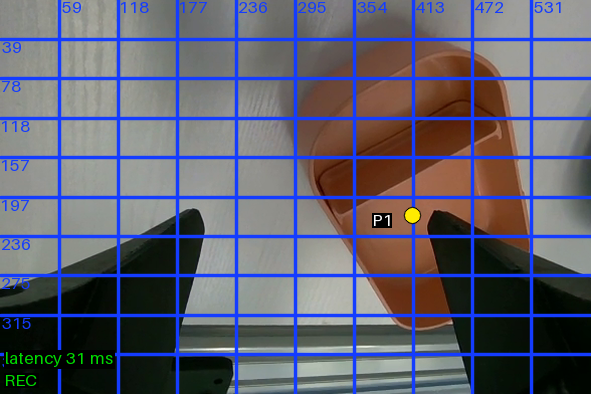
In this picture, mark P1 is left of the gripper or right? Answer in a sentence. The lateral correction needed for mark P1 is to the right.
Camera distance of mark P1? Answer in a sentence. The depth at mark P1 is 26.1 cm.
